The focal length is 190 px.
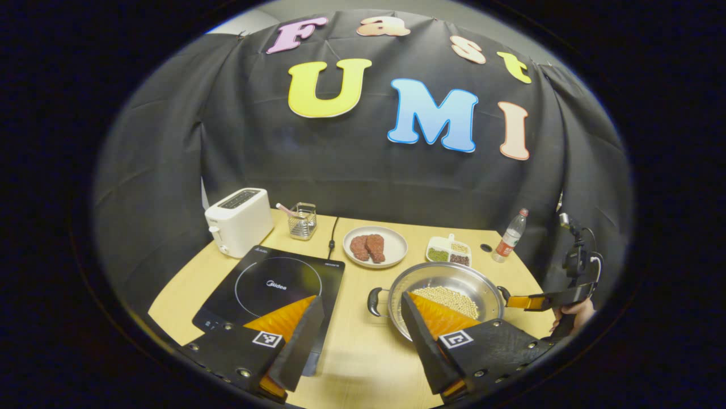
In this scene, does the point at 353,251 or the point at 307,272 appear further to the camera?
the point at 353,251

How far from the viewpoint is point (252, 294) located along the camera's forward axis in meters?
0.311

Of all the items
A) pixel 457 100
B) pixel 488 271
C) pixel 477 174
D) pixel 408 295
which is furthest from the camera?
pixel 477 174

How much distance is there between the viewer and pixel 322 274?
41.4 centimetres

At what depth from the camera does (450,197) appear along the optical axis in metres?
0.737

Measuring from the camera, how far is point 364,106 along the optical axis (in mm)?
597

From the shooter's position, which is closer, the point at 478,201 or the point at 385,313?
the point at 385,313

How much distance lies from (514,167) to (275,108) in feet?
3.740

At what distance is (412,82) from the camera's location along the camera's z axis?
1.725ft

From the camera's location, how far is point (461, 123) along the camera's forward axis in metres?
0.581

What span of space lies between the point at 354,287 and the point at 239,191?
0.555 metres

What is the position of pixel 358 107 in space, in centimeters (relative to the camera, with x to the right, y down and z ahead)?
(-1.7, -45.2, 60.0)

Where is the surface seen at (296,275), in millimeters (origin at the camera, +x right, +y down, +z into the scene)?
(-161, 183, 399)

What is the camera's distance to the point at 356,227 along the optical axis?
725 mm

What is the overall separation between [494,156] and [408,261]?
0.643 metres

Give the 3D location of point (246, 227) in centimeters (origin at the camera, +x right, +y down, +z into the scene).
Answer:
(-35.8, 6.2, 47.5)

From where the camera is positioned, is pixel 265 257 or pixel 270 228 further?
pixel 270 228

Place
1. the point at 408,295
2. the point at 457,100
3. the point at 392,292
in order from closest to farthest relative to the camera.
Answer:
the point at 408,295 < the point at 392,292 < the point at 457,100

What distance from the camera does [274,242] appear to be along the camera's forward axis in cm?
58.7

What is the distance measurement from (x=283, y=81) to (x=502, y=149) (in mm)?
1029

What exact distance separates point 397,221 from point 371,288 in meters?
0.439

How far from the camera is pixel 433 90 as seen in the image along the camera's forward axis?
1.741ft

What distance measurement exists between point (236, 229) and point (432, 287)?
1.892 feet
